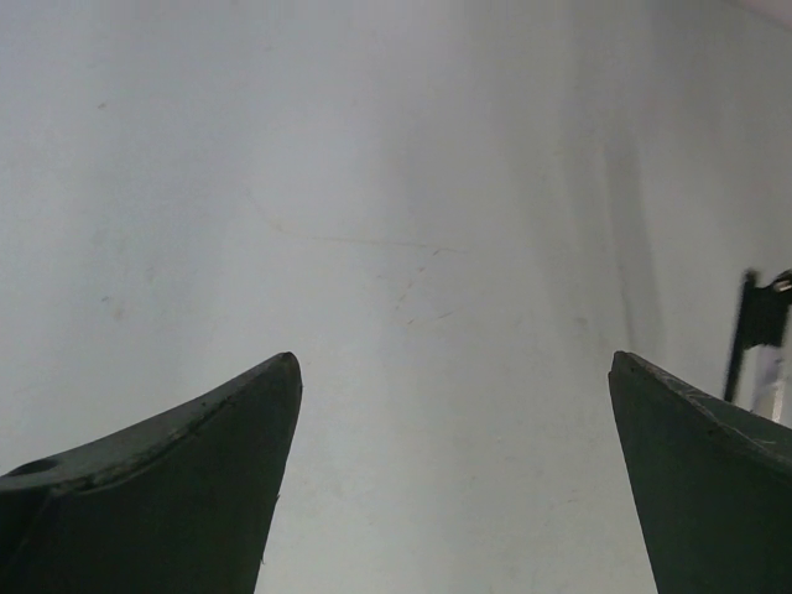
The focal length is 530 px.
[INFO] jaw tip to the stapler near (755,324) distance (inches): 10.8
